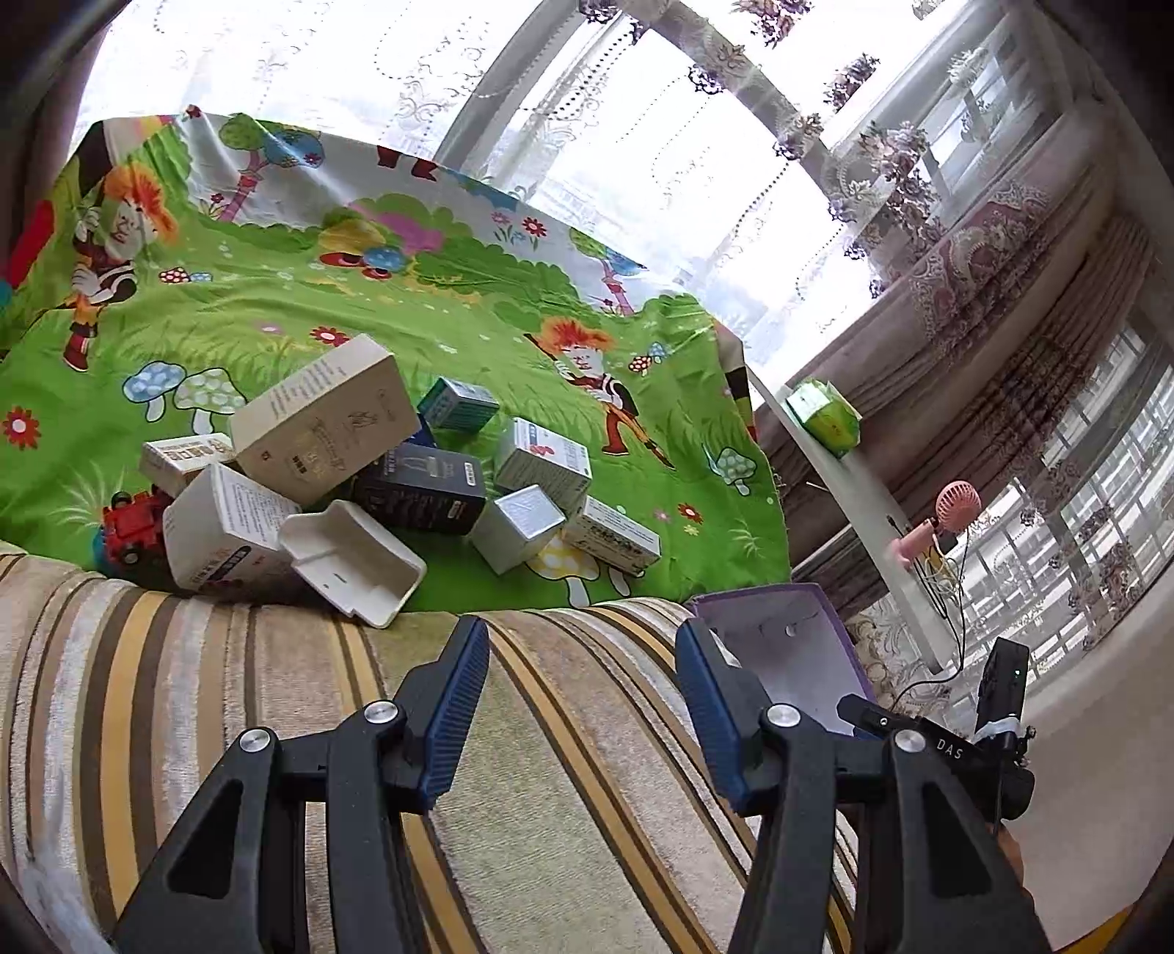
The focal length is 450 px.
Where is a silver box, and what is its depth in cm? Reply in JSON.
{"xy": [517, 525], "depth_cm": 27.1}
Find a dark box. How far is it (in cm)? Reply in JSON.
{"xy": [425, 487], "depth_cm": 24.9}
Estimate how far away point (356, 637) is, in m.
0.158
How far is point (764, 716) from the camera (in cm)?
7.3
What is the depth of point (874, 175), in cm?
58.7
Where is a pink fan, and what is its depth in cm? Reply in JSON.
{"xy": [954, 505], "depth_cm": 56.0}
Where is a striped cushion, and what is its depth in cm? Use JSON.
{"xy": [243, 704], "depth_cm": 10.0}
